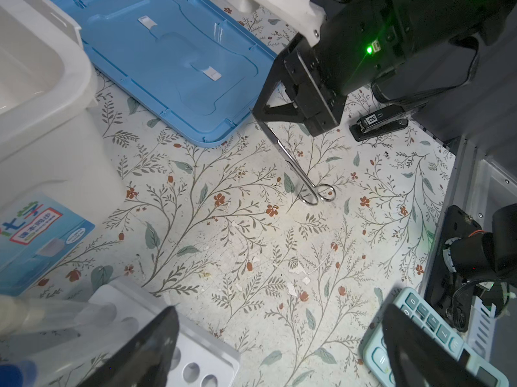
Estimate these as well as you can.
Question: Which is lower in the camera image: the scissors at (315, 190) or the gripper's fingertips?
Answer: the gripper's fingertips

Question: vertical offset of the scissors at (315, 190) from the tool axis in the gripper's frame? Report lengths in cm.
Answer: down 5.9 cm

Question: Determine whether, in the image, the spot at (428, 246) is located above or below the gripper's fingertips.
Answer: above

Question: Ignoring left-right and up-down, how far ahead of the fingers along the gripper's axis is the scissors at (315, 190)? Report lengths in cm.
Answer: 24.2 cm

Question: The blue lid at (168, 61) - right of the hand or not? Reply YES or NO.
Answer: NO

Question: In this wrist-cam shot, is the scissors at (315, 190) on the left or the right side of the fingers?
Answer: right

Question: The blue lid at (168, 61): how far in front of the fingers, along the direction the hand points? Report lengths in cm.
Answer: 34.8 cm

